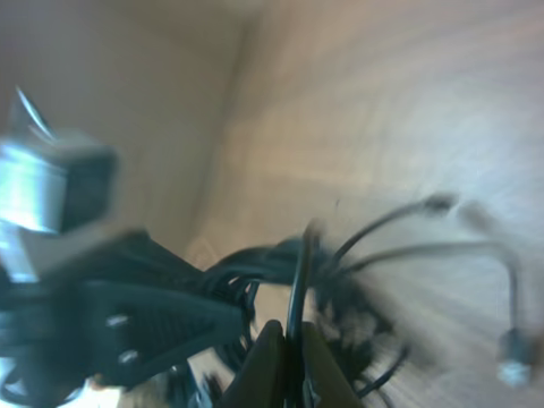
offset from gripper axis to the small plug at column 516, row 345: right: 14 cm / down: 10 cm
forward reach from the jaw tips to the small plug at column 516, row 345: 9 cm
